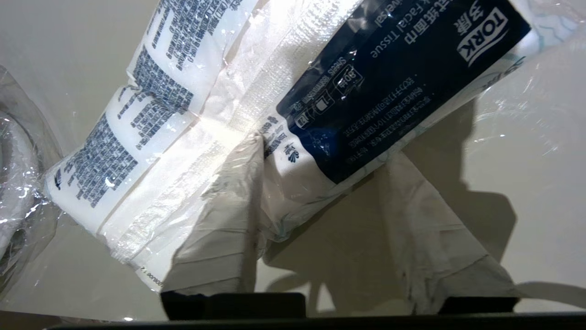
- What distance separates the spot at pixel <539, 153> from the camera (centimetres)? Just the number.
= 26.9
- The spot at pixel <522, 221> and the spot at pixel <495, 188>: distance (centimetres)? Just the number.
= 3.9
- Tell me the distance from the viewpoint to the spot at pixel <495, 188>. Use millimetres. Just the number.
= 284
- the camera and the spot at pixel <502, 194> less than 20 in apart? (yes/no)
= yes
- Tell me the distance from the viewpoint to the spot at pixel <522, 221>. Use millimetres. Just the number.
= 279
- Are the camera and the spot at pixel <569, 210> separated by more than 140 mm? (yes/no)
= yes
